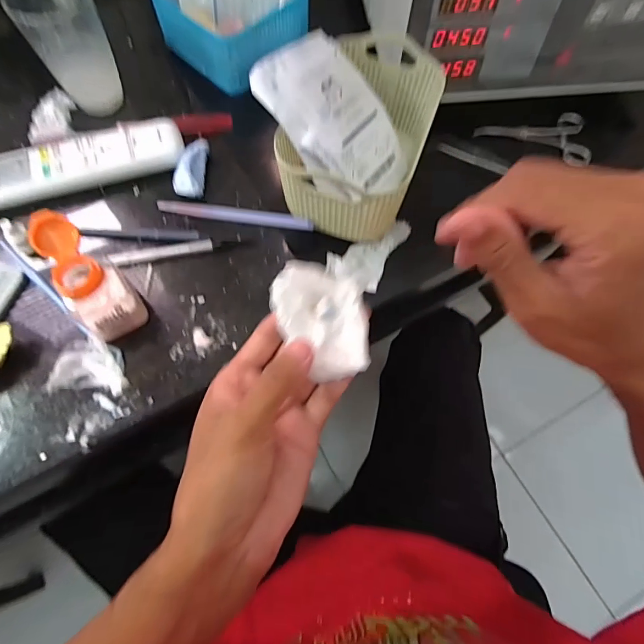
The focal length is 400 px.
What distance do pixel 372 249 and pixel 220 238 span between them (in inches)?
5.54

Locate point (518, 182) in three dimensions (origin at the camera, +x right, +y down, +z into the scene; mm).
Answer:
(81, -57, 162)

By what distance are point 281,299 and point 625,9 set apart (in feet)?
1.43

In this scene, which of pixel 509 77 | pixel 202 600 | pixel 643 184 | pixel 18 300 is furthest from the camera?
pixel 509 77

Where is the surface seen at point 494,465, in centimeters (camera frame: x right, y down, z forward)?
(44.2, 36.9, 101.6)

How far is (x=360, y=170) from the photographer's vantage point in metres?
0.35

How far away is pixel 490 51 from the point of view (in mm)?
382

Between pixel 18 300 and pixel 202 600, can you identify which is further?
pixel 18 300

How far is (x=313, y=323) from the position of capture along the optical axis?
9.22 inches

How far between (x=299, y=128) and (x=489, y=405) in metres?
0.94

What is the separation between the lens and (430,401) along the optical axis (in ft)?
2.08

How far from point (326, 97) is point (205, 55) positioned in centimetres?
18.8

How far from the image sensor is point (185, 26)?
0.43 meters

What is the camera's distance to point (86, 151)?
0.35 meters

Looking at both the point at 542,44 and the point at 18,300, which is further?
the point at 542,44

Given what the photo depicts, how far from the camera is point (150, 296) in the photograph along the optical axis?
330mm

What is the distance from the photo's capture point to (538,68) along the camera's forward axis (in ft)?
1.32

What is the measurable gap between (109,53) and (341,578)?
0.55 m

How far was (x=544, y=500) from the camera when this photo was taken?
94.6cm

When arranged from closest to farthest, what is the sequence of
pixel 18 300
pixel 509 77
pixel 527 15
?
pixel 18 300 < pixel 527 15 < pixel 509 77

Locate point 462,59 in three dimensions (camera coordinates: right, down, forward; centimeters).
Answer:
(13.8, -25.6, 38.7)

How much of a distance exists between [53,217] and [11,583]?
989mm

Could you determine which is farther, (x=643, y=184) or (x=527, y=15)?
(x=527, y=15)
